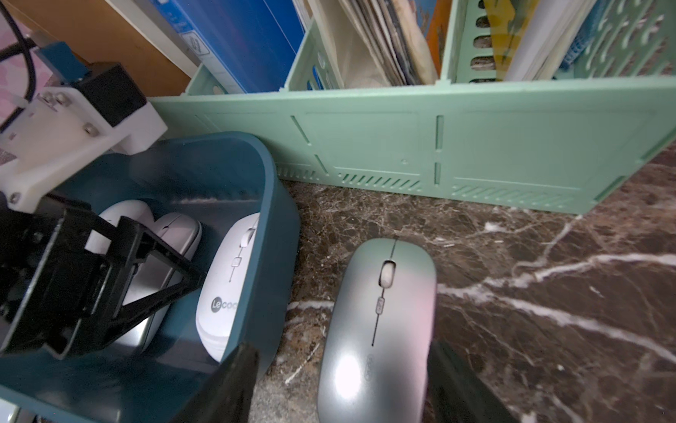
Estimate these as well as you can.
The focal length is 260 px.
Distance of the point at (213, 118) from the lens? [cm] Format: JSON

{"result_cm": 17.6}

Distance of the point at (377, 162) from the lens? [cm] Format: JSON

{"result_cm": 16.7}

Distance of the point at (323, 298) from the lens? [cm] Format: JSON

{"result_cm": 18.2}

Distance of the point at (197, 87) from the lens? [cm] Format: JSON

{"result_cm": 17.7}

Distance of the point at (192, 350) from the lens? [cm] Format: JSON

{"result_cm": 19.5}

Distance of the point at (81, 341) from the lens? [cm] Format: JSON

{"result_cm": 12.7}

